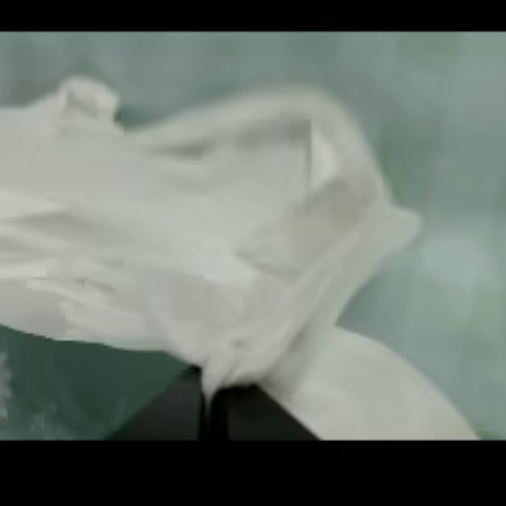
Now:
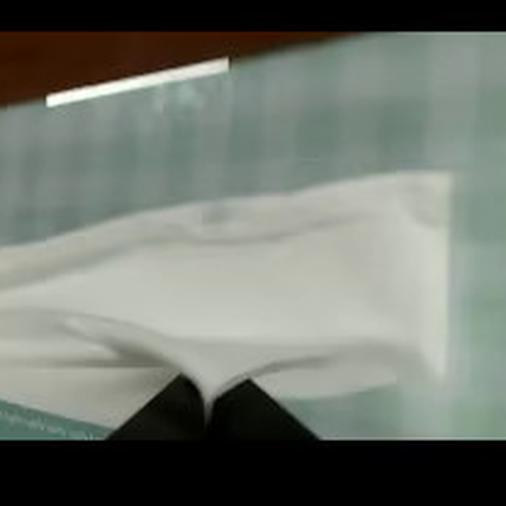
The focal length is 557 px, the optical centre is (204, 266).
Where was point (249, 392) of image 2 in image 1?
on the gripper
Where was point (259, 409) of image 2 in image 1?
on the gripper
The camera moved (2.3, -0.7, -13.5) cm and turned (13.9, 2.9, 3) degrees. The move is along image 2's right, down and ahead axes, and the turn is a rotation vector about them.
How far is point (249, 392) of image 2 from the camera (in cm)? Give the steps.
Match in image 1: it moves with the camera, so can't triangulate
Estimated depth ≈ 16.5 cm
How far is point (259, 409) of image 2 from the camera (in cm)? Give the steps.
Match in image 1: it moves with the camera, so can't triangulate
Estimated depth ≈ 15.1 cm
